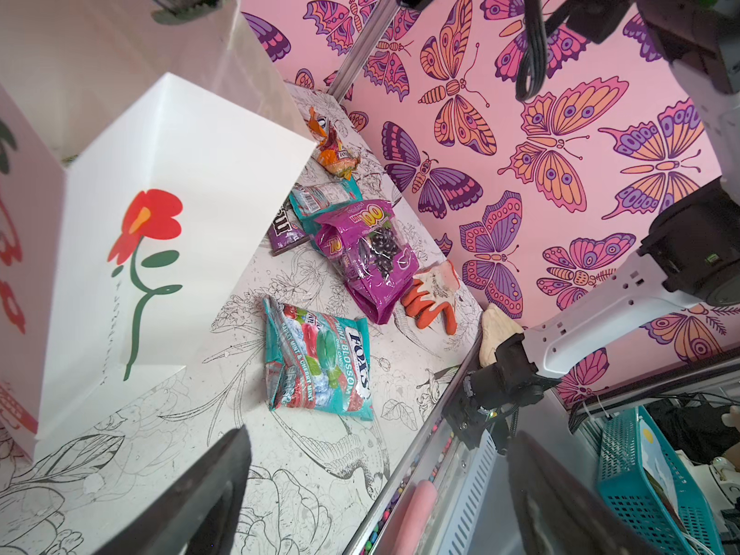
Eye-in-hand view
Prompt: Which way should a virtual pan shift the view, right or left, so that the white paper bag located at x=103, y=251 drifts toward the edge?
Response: right

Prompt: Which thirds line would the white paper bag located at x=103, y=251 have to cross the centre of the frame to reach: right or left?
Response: right

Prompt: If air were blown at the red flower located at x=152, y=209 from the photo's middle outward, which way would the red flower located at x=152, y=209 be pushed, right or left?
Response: left

